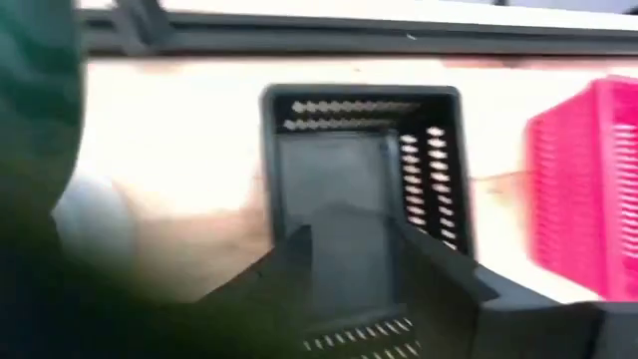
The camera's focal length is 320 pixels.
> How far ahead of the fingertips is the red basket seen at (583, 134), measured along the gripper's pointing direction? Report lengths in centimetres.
12.9
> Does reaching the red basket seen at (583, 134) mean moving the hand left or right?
right
